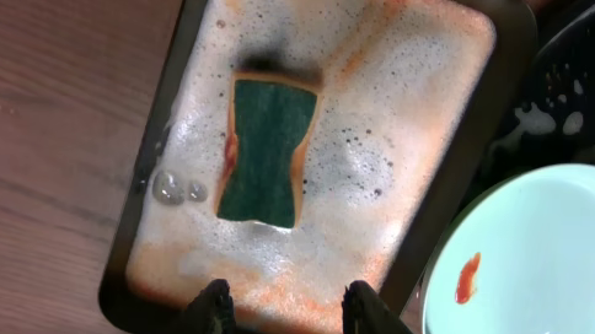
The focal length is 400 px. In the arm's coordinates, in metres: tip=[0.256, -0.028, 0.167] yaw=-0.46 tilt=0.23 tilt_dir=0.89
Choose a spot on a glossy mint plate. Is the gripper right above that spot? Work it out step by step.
Glossy mint plate: pixel (540, 308)
Where the gripper would land: (273, 159)
Gap right in the image ≈ 0.193 m
Gap up in the image ≈ -0.113 m
Image right, in the arm's axes = (cos(yaw), sin(yaw)) = (cos(-0.46), sin(-0.46)) = (0.896, -0.444)
Image up, in the arm's axes = (-sin(yaw), cos(yaw)) = (0.444, 0.896)
Move = gap right · image right + gap up · image up = 0.193 · (0.896, -0.444) + (-0.113) · (0.444, 0.896) = (0.123, -0.187) m
New position = tip + move = (0.256, -0.028) + (0.123, -0.187) = (0.379, -0.215) m
Distance to move = √(0.123² + (-0.187)²) = 0.224 m
Lined up (within 0.02 m)? 0.224 ≥ 0.02, so no
